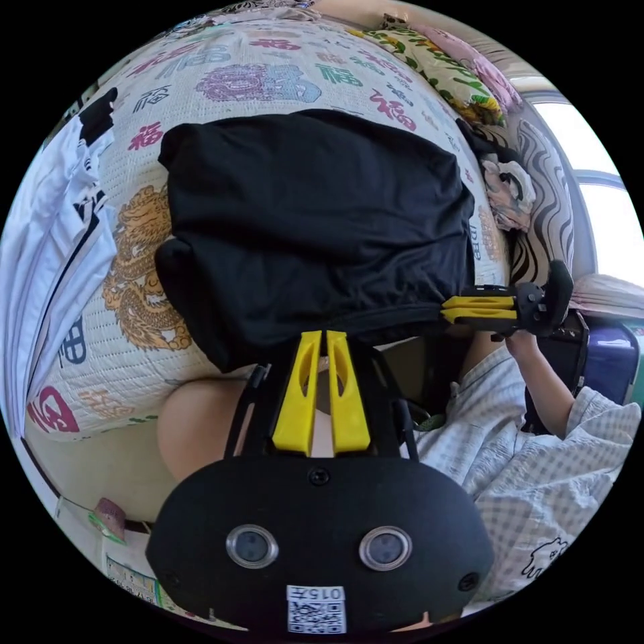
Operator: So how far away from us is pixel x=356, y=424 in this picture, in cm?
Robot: approximately 6.6 centimeters
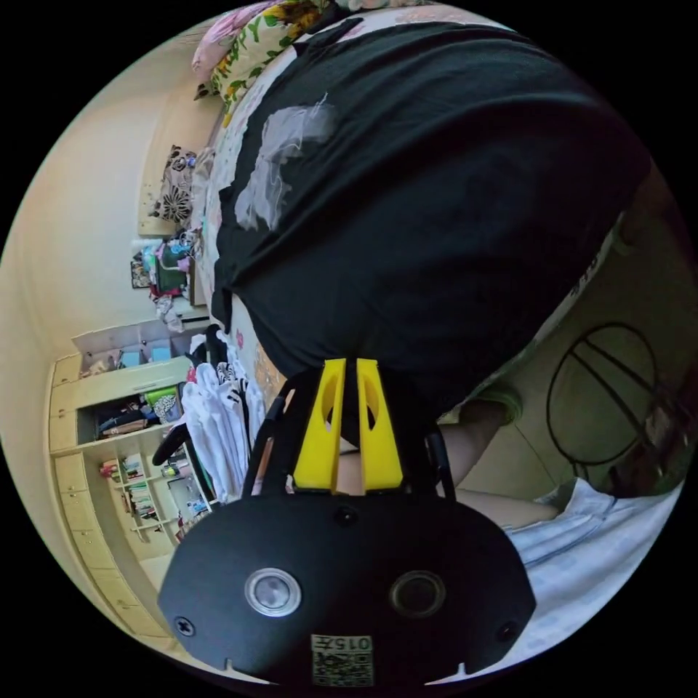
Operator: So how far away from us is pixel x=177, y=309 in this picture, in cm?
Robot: approximately 162.0 centimeters
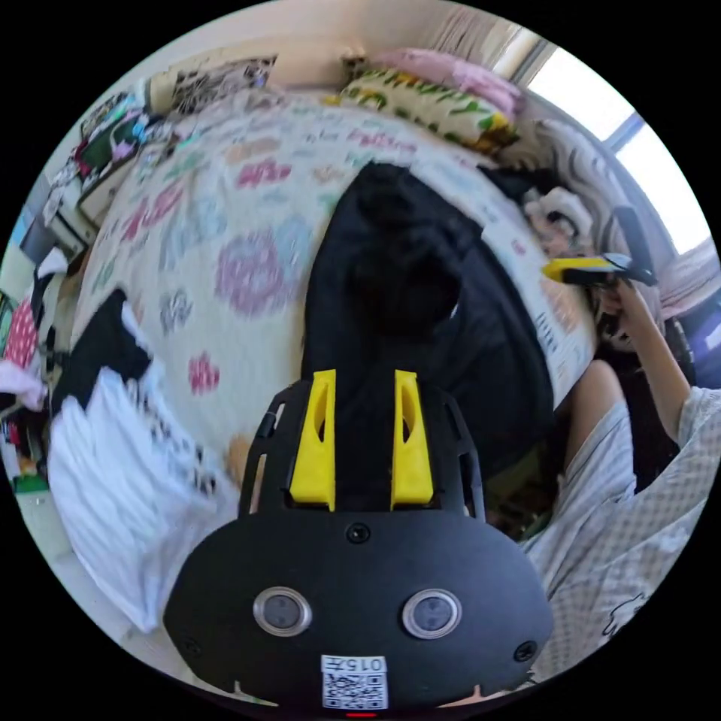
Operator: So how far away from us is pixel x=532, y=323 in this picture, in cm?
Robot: approximately 34.4 centimeters
